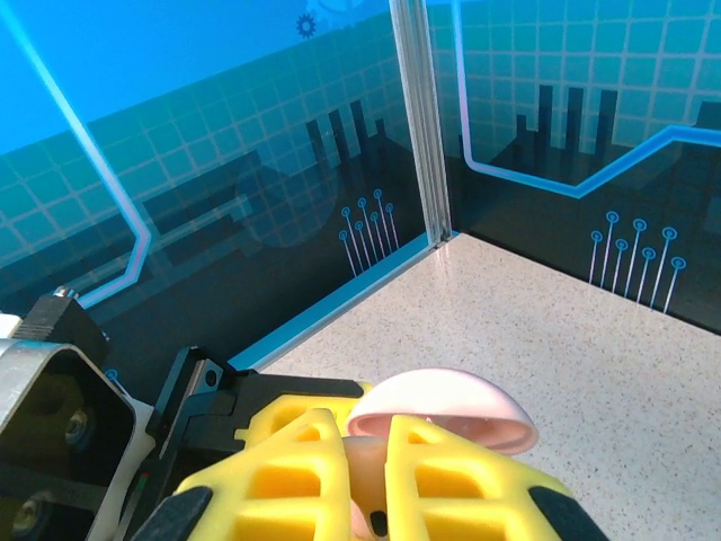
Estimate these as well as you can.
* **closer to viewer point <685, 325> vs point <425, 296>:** point <685, 325>
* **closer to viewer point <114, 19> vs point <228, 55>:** point <114, 19>
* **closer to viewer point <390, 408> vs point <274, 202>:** point <390, 408>
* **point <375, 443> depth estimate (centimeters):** 9.1
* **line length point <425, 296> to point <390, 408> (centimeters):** 65.6
